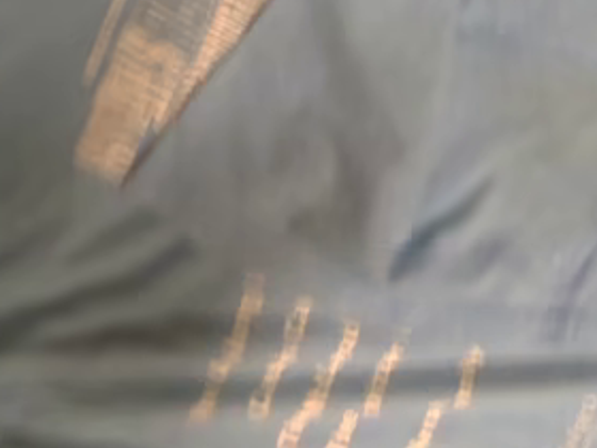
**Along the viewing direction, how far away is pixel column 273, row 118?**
About 0.245 m.

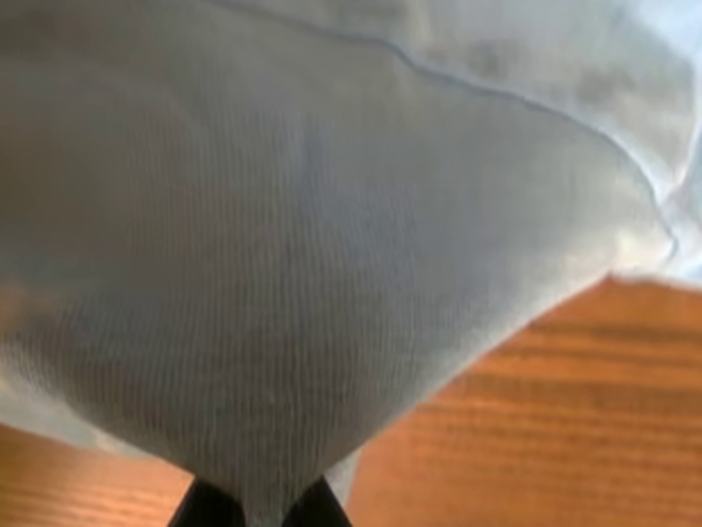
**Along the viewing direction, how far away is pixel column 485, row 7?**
About 0.156 m.

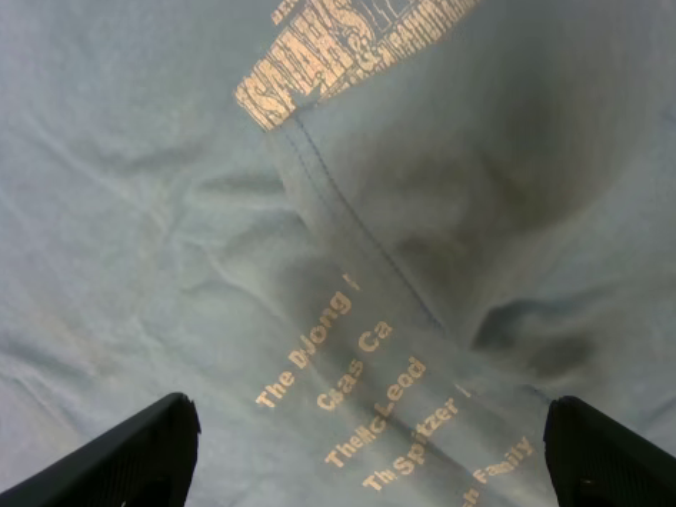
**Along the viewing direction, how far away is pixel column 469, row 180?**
About 0.157 m.

